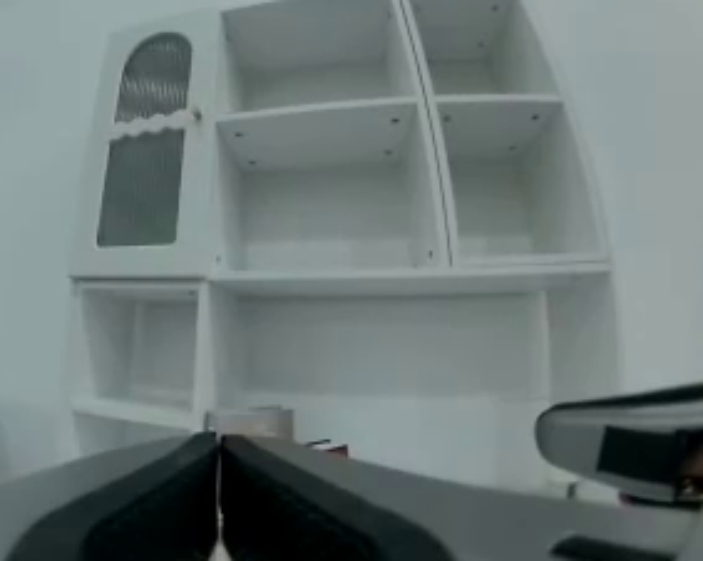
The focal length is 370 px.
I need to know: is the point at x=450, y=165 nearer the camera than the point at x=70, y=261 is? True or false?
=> False.
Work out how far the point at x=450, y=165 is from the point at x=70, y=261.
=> Approximately 0.893 metres.
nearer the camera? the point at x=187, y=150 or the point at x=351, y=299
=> The point at x=187, y=150.
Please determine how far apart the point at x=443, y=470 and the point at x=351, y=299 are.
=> Approximately 0.426 metres.
